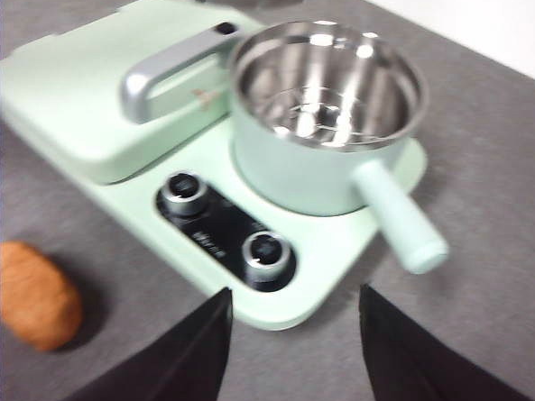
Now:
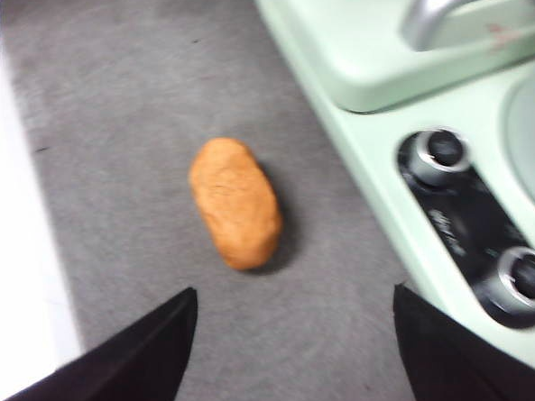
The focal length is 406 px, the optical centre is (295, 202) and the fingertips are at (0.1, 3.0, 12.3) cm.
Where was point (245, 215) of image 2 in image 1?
[34, 298]
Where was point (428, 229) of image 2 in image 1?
[194, 248]
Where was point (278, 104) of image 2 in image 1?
[58, 200]
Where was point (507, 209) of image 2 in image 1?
[249, 212]
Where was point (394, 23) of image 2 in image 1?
[118, 109]
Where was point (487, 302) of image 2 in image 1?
[254, 283]
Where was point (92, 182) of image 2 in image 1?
out of view
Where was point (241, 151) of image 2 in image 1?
[17, 248]
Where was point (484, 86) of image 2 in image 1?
[213, 134]
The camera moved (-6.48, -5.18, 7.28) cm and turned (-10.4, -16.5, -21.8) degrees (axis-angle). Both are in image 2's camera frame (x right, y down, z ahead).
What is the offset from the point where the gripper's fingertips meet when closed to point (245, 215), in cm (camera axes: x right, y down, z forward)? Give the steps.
Same point in image 1: (34, 298)
Lens distortion: small
Corrected for the turn = (34, 298) rotated by (10.4, 16.5, 21.8) degrees = (175, 147)
Disparity in x = 175 - 245 = -70 px
Pixels from centre = 175 - 295 = -120 px
Depth = (focal length * move right - pixels from centre * move ahead) / disparity = (406 * (-6.48) - (-120) * 7.28) / (-70) = (-2630.88 - (-873.6)) / (-70) = -1757.28 / (-70) = 25.1 cm
Right of the camera = (x - centre x) * depth / focal length = (245 - 295) * 25.1 / 406 = -3.1 cm
Down from the camera = (y - centre y) * depth / focal length = (215 - 202) * 25.1 / 406 = 0.8 cm
From the fingertips = (right, down, depth) - fingertips = (-3.1, 0.8, 25.1) - (0.1, 3.0, 12.3) = (-3.2, -2.2, 12.8) cm
Between the fingers? no
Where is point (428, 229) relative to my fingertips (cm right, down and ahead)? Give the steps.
Same point in image 1: (194, 248)
Lens distortion: small
Corrected for the turn = (194, 248) rotated by (10.4, 16.5, 21.8) degrees = (315, 157)
Disparity in x = 315 - 428 = -113 px
Pixels from centre = 315 - 295 = 20 px
Depth = (focal length * move right - pixels from centre * move ahead) / disparity = (406 * (-6.48) - 20 * 7.28) / (-113) = (-2630.88 - 145.6) / (-113) = -2776.48 / (-113) = 24.6 cm
Right of the camera = (x - centre x) * depth / focal length = (428 - 295) * 24.6 / 406 = 8.1 cm
Down from the camera = (y - centre y) * depth / focal length = (229 - 202) * 24.6 / 406 = 1.6 cm
From the fingertips = (right, down, depth) - fingertips = (8.1, 1.6, 24.6) - (0.1, 3.0, 12.3) = (8.0, -1.4, 12.3) cm
Between the fingers? no
